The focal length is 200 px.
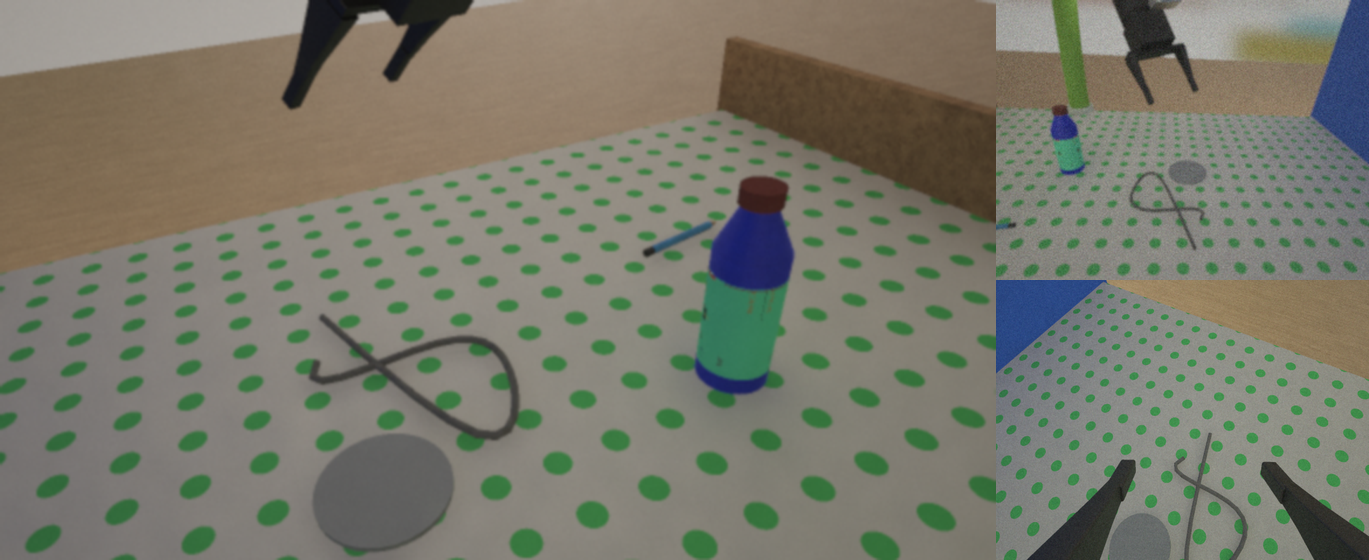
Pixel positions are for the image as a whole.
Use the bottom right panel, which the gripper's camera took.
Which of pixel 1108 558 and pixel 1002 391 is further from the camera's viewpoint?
pixel 1002 391

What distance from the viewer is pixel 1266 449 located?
355 mm

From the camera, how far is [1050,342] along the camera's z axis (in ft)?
1.68

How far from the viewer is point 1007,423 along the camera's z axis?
42.1 centimetres

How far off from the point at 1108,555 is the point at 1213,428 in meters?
0.26

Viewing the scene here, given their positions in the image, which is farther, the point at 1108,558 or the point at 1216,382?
the point at 1216,382

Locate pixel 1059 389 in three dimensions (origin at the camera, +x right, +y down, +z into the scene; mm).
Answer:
(-268, -66, 447)

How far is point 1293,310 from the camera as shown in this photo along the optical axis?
1344 mm

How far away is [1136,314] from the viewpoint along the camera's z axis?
1.735 feet

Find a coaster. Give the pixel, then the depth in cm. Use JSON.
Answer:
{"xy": [1141, 539], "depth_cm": 30.9}

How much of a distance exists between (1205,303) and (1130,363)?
1.23m

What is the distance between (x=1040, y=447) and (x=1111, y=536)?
21.8 centimetres

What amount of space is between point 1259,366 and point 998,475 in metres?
0.54

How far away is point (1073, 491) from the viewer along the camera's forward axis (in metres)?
0.35

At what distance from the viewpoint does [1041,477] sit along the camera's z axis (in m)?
0.37

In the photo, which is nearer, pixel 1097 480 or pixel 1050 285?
pixel 1097 480

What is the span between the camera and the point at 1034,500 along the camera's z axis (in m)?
0.35

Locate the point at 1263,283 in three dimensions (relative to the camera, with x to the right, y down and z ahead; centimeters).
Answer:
(58.5, -98.1, 147.8)
